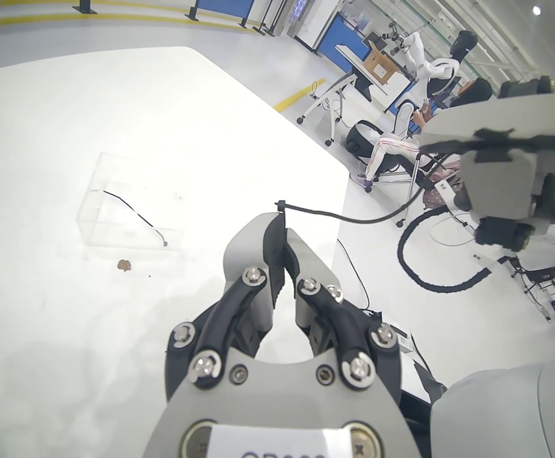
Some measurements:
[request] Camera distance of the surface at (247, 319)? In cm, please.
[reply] 7.9 cm
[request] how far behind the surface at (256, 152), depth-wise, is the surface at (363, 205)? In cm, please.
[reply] 163.8 cm
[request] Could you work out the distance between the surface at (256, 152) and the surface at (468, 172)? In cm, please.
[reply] 41.2 cm
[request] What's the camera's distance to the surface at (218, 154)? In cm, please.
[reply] 37.8 cm
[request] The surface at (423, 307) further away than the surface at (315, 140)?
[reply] No
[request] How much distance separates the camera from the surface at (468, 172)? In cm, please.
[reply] 7.4 cm
